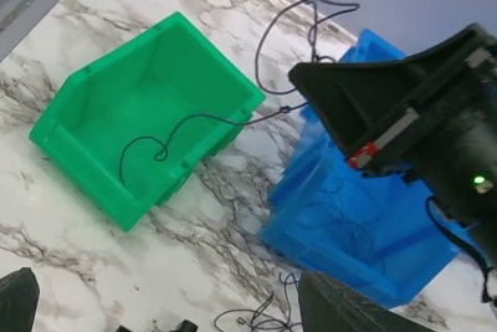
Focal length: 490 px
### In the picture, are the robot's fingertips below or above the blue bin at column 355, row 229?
Below.

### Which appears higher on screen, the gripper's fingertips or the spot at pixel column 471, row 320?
The gripper's fingertips.

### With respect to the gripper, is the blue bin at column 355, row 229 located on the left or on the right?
Right.

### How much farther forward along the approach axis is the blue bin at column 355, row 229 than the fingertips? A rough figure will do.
257 millimetres.

